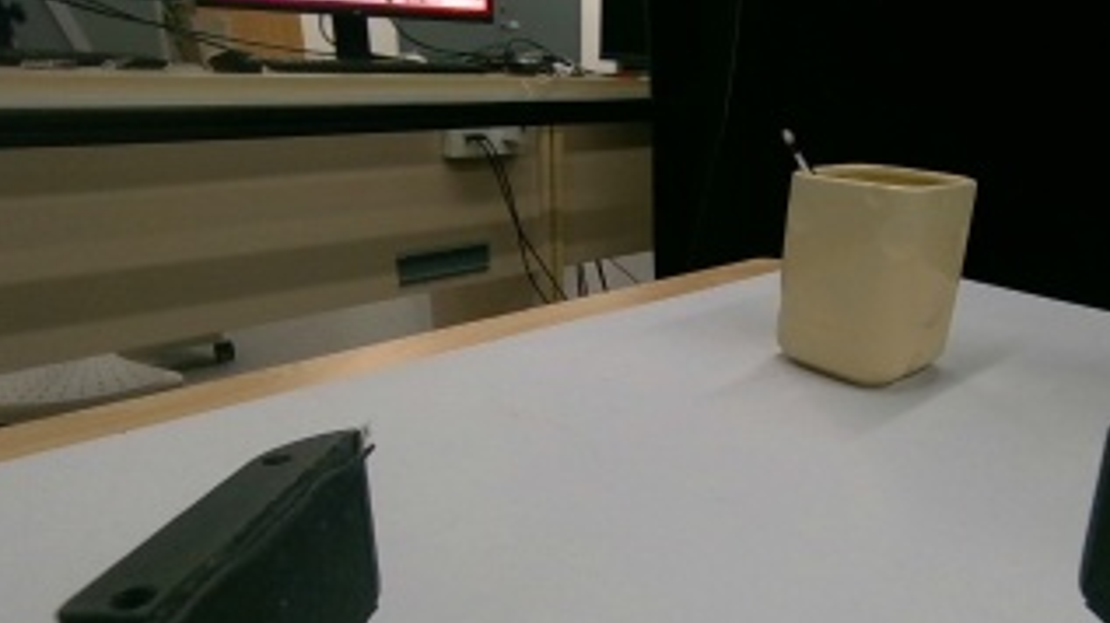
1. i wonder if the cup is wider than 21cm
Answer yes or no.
no
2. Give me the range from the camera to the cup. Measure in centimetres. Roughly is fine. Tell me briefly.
The cup sits 39cm from the camera.
